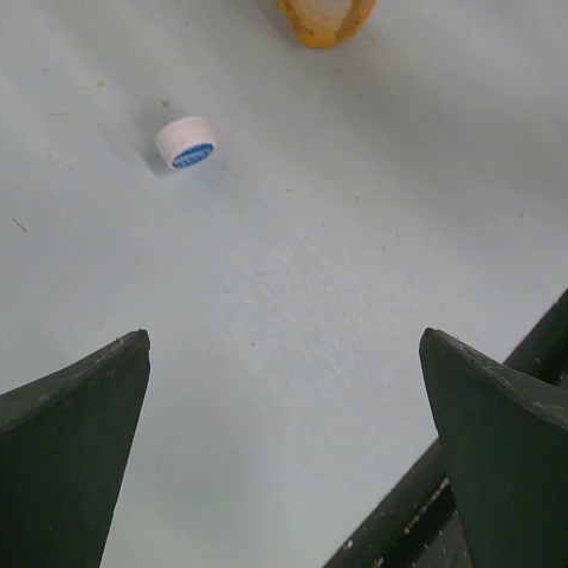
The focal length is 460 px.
Which way, up or down in the image, would the yellow bottle have to slide to end up at the dark blue label?
=> Down.
Imagine someone sliding the yellow bottle over to the dark blue label. Right or left, in the image?
=> Left.
